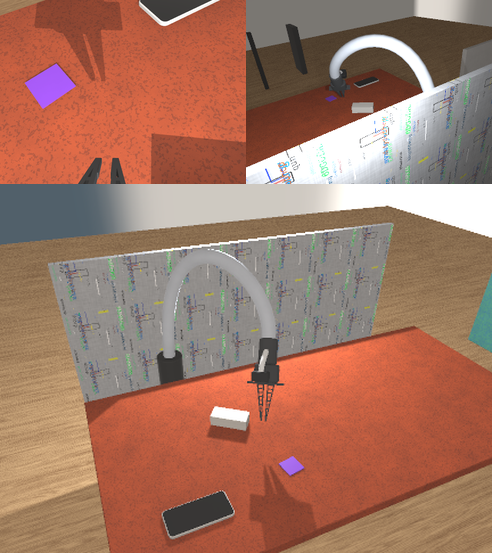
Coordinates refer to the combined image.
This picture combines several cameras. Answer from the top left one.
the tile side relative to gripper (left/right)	left
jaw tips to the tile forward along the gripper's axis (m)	0.10
